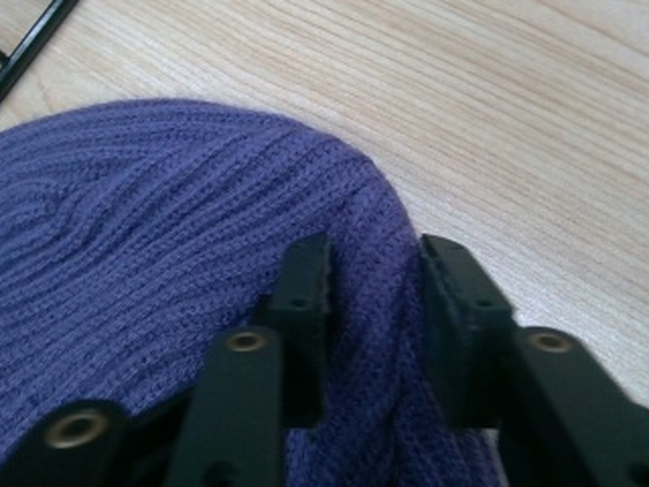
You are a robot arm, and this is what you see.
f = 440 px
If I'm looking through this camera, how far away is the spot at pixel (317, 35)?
0.134 metres
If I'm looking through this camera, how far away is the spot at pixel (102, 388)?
0.096 metres
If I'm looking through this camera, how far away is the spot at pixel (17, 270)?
0.107 metres
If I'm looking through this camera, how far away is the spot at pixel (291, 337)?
0.071 metres
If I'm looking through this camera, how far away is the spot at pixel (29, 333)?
0.103 metres
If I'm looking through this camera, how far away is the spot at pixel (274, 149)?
0.104 metres
